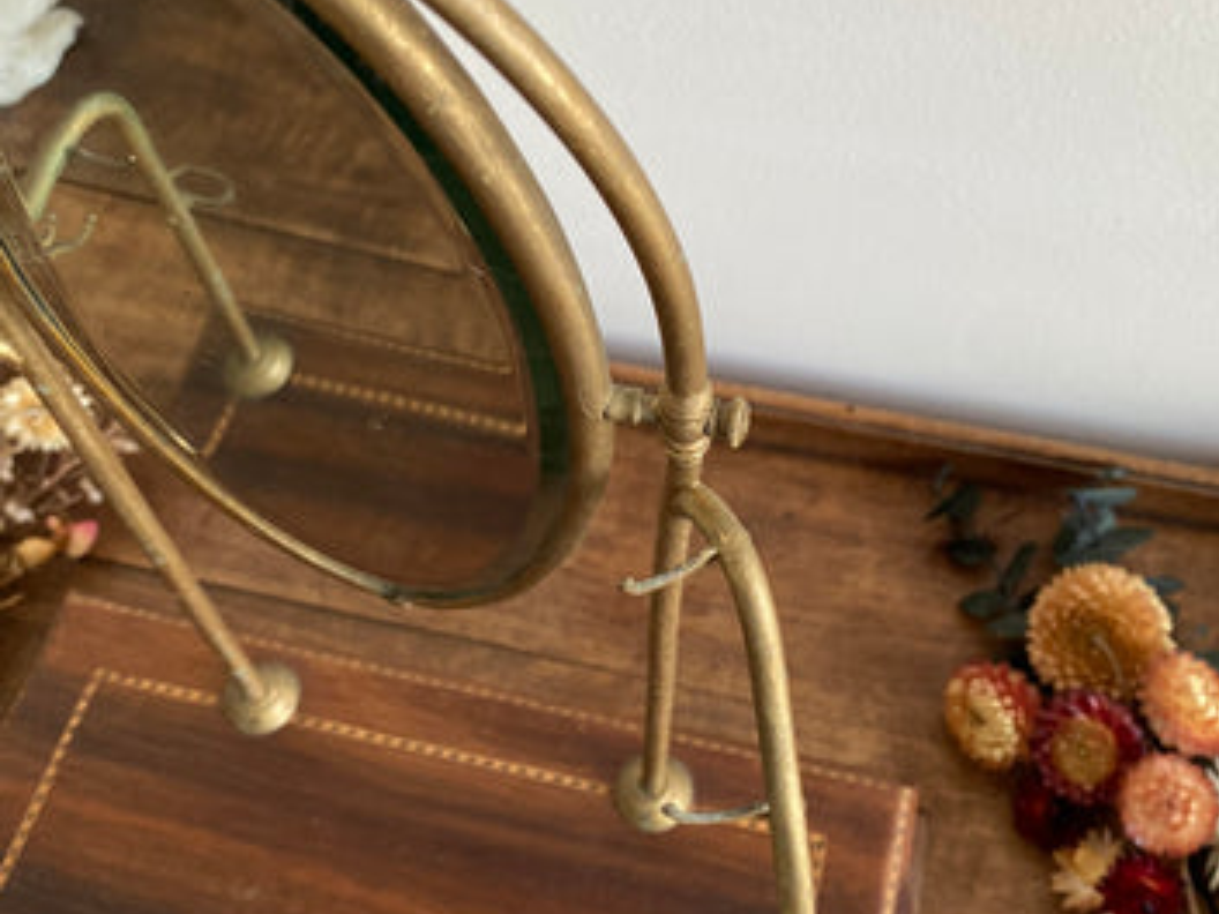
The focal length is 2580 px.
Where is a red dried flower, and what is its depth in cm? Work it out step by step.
Location: (992, 714)
Edge pixels: (981, 662), (1002, 770)
Span in pixels = sqrt((1002 - 981)^2 + (770 - 662)^2) = 110 px
True span ≈ 3.5 cm
Distance from the camera = focal length * true span / span in pixels = 2580 * 3.5 / 110 = 82.1 cm
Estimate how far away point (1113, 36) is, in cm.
72.2
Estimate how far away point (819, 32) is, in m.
0.750
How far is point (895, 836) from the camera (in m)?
0.753
